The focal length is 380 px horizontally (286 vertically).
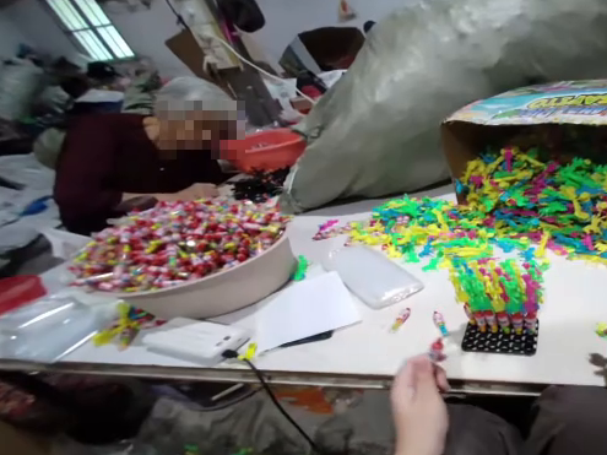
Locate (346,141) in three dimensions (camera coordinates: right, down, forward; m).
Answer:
(0.100, -0.248, 0.908)

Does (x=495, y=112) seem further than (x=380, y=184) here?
No

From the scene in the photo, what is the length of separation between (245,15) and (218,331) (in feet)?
5.202

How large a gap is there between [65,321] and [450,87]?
0.947m

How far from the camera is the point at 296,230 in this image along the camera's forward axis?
3.394 ft

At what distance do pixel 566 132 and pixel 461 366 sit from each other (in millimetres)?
650

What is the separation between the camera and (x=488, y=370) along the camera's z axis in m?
0.403

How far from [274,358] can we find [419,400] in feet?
0.945

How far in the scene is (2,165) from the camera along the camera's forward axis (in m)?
3.183

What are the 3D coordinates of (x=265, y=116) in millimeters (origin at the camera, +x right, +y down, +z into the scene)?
(-122, -629, 1961)

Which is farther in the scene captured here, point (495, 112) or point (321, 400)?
point (321, 400)

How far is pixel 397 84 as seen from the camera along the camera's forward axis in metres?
0.851

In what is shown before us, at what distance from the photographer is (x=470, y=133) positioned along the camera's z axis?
0.729 m

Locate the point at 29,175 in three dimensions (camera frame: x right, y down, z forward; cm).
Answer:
(-158.2, -39.2, 337.1)

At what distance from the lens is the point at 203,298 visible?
756mm

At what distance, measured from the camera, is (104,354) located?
2.473 feet

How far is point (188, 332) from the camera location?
685 millimetres

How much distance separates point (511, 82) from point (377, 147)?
13.66 inches

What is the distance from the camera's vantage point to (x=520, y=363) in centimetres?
39.3

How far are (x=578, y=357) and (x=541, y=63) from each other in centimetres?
81.4
